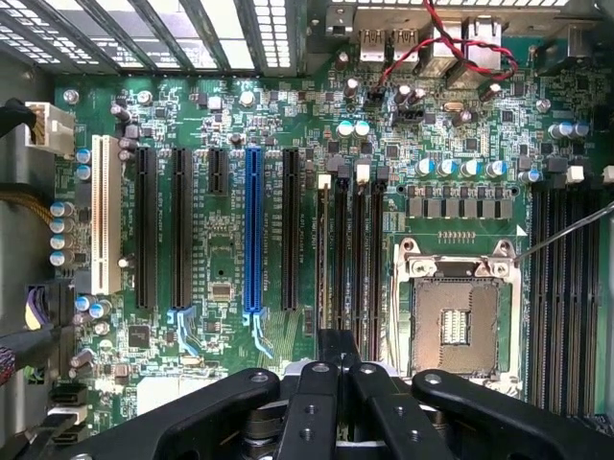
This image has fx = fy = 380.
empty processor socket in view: yes
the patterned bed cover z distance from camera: not visible
